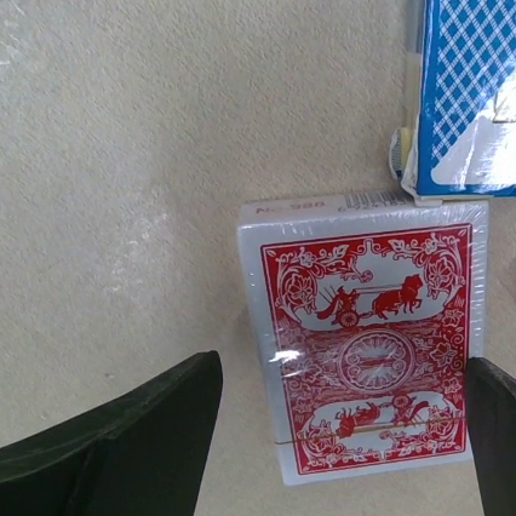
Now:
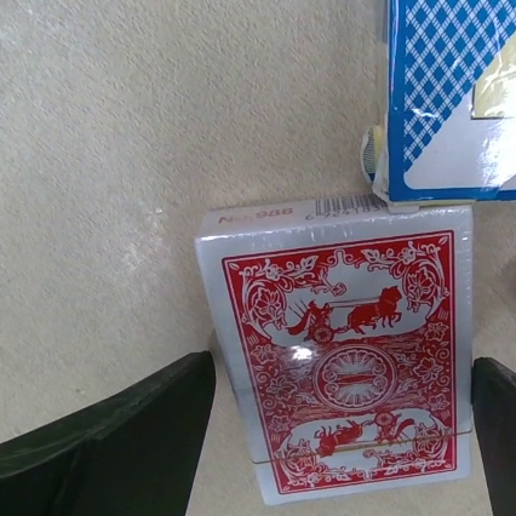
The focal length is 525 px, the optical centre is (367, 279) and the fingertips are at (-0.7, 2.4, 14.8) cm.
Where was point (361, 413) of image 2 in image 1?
[380, 395]
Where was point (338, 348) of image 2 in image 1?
[362, 332]
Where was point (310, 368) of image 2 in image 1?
[335, 351]
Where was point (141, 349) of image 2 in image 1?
[170, 335]
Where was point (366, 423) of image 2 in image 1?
[384, 405]
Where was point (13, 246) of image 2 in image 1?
[57, 233]
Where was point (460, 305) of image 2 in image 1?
[475, 294]
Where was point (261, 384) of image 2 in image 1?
[288, 366]
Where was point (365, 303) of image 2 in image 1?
[389, 290]
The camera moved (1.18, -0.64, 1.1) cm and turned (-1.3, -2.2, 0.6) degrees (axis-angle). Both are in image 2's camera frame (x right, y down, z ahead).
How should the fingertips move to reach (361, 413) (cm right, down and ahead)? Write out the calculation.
In image 1: (380, 395)
Lens distortion: small
With the camera's turn undone = (380, 395) rotated by (1.3, 2.2, -0.6) degrees = (401, 383)
Parallax in x = 401 - 361 = 40 px
Pixels from centre = 401 - 367 = 34 px
Depth = (focal length * move right - pixels from centre * move ahead) / parallax = (525 * 1.18 - 34 * 1.1) / 40 = (619.5 - 37.4) / 40 = 582.1 / 40 = 14.6 cm
Right of the camera = (x - centre x) * depth / focal length = (361 - 367) * 14.6 / 525 = -0.2 cm
Down from the camera = (y - centre y) * depth / focal length = (413 - 279) * 14.6 / 525 = 3.7 cm
Offset = (right, down, depth) - fingertips = (-0.2, 3.7, 14.6) - (-0.7, 2.4, 14.8) = (0.5, 1.3, -0.2) cm
Is that point where the fingertips would close? yes
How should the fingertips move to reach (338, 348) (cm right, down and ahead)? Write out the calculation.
In image 1: (362, 332)
Lens distortion: small
With the camera's turn undone = (362, 332) rotated by (1.3, 2.2, -0.6) degrees = (383, 320)
Parallax in x = 383 - 338 = 45 px
Pixels from centre = 383 - 367 = 16 px
Depth = (focal length * move right - pixels from centre * move ahead) / parallax = (525 * 1.18 - 16 * 1.1) / 45 = (619.5 - 17.6) / 45 = 601.9 / 45 = 13.4 cm
Right of the camera = (x - centre x) * depth / focal length = (338 - 367) * 13.4 / 525 = -0.7 cm
Down from the camera = (y - centre y) * depth / focal length = (348 - 279) * 13.4 / 525 = 1.8 cm
Offset = (right, down, depth) - fingertips = (-0.7, 1.8, 13.4) - (-0.7, 2.4, 14.8) = (0.0, -0.6, -1.4) cm
Is that point where the fingertips would close? maybe
